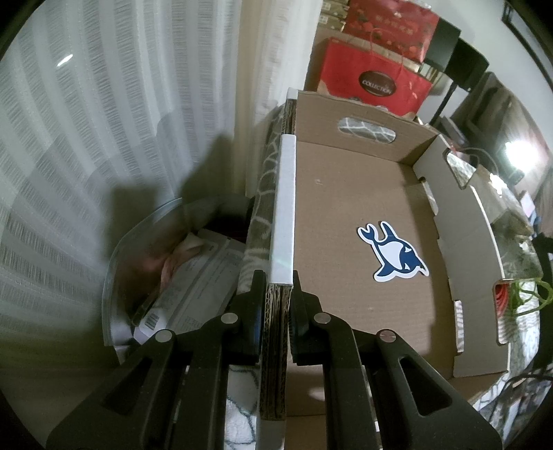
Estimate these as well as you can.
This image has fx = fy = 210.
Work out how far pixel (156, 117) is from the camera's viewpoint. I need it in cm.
22.0 cm.
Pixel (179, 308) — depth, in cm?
36.2 cm.
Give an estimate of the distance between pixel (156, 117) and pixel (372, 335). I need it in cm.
30.2 cm.
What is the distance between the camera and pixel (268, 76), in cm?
23.8 cm.
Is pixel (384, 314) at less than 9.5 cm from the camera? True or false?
False.
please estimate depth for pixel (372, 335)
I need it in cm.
6.9 cm.
